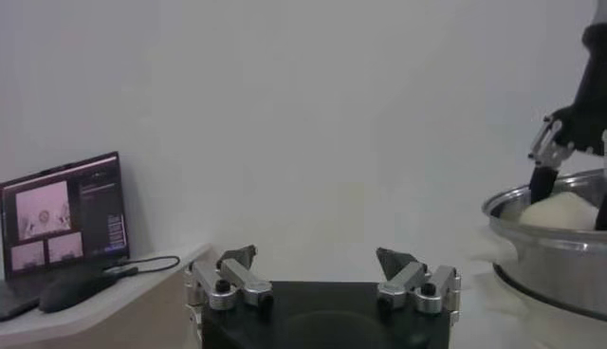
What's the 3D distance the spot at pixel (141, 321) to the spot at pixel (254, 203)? Roughly 30.5 cm.
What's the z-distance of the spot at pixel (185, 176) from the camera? Roughly 69.9 cm.
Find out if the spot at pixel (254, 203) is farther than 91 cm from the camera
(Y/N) N.
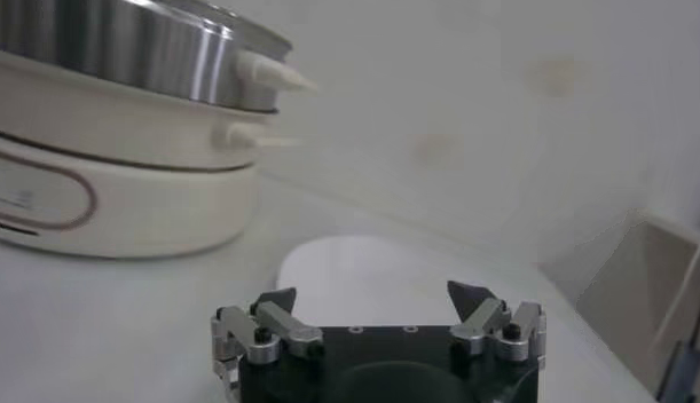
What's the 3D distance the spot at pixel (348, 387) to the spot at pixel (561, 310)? Roughly 49.6 cm.
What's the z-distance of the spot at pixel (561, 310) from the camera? Roughly 51.5 cm.
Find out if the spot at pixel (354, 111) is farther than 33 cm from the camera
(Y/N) Y.
